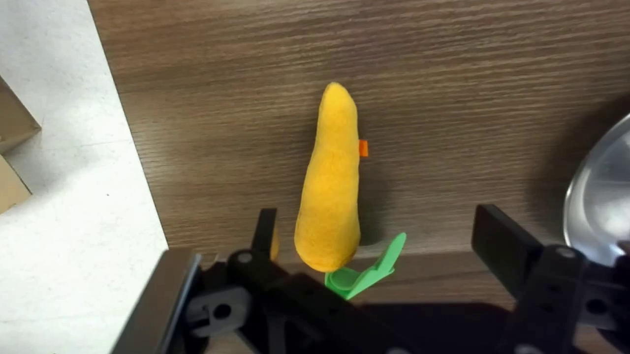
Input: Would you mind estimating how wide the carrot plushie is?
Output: Probably around 3.0 cm.
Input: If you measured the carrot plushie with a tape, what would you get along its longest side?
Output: I'd guess 9.7 cm.
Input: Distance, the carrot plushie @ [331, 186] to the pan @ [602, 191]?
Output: About 16.1 cm, straight-line.
